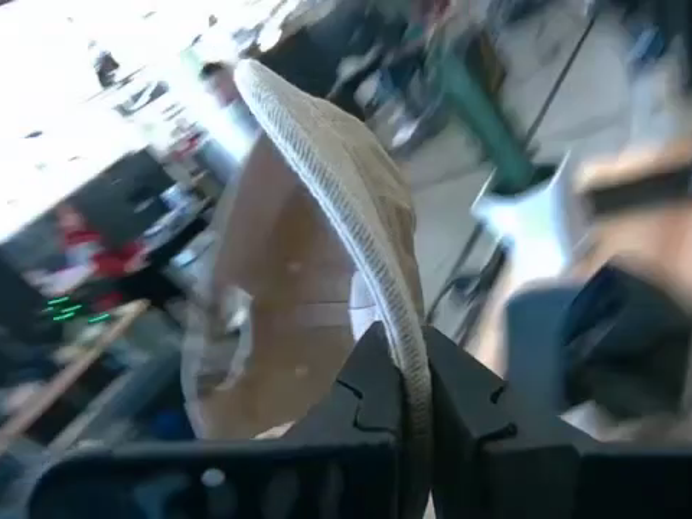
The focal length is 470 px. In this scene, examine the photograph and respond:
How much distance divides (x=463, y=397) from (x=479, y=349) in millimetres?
668

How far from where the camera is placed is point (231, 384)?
16.6 centimetres

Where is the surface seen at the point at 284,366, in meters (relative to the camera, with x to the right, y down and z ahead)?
(-0.022, 0.039, 0.169)

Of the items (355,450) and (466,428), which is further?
(466,428)

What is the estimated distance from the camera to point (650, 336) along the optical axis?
436 millimetres

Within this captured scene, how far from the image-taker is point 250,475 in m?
0.036

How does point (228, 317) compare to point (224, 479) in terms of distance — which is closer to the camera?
point (224, 479)

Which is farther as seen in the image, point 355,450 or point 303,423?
point 303,423

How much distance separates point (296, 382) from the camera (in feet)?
0.552

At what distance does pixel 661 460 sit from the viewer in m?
0.035

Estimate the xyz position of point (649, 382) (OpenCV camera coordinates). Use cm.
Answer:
(29.2, 11.9, 43.1)

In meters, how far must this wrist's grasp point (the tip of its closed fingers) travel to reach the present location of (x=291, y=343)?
0.071

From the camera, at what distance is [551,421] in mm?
63

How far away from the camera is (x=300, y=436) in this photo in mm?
59

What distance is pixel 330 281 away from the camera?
0.543 feet

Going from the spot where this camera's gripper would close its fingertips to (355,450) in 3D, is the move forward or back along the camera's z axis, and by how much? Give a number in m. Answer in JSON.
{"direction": "back", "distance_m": 0.072}

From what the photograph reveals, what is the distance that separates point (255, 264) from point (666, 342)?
440 millimetres

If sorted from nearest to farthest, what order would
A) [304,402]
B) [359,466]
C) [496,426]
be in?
1. [359,466]
2. [496,426]
3. [304,402]

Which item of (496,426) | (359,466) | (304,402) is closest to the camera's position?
(359,466)

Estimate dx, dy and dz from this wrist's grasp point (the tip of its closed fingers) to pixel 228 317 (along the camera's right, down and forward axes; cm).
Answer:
(-5.8, 0.1, 6.2)

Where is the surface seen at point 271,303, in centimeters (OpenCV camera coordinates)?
(-2.7, 1.6, 17.2)

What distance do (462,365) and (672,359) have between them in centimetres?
46.3

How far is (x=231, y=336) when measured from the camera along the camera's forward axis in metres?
0.170

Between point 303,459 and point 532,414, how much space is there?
0.138 feet

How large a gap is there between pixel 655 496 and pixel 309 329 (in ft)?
0.457

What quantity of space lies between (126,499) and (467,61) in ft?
2.160
